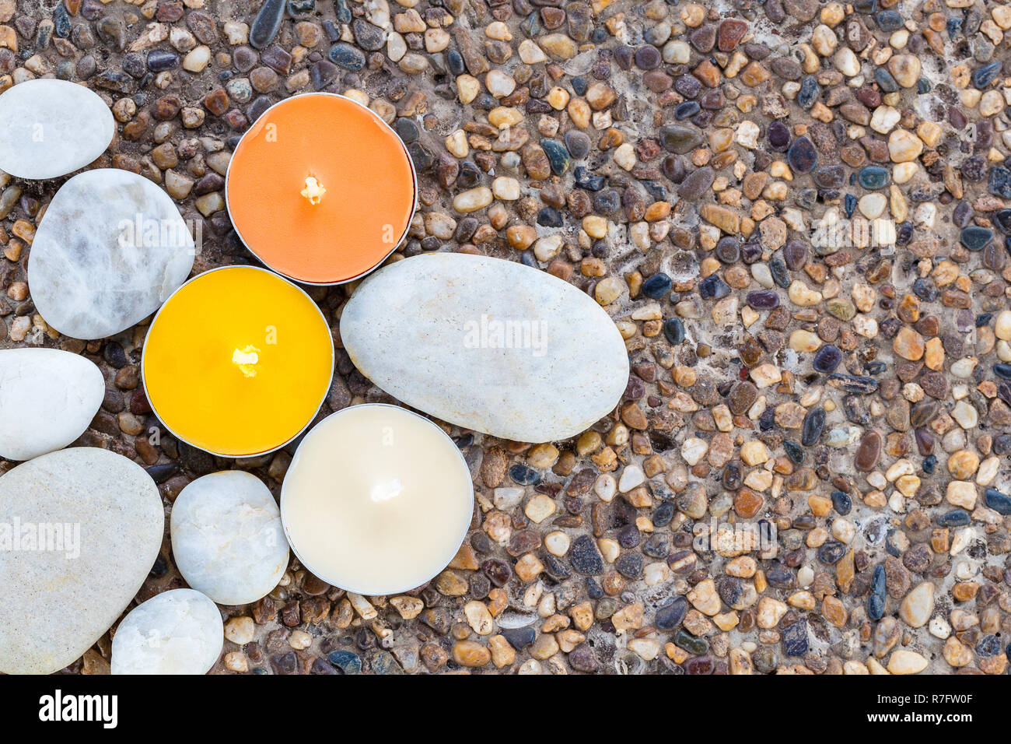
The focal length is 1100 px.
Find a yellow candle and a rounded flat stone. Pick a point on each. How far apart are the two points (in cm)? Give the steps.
Yellow candle: pixel (236, 361), depth: about 21.4 cm
Rounded flat stone: pixel (486, 346), depth: about 22.1 cm
Offset in the image plane: about 4.9 cm
Depth offset = 22.1 - 21.4 = 0.7 cm
Distance = sqrt(offset in the image plane^2 + depth offset^2) = sqrt(4.9^2 + 0.7^2) = 4.9 cm
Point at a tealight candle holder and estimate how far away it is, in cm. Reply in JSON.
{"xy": [322, 188], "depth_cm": 21.7}
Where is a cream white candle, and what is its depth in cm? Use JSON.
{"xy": [376, 499], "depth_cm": 21.5}
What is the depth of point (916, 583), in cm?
23.6
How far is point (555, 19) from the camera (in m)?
0.233
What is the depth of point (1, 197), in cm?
22.5
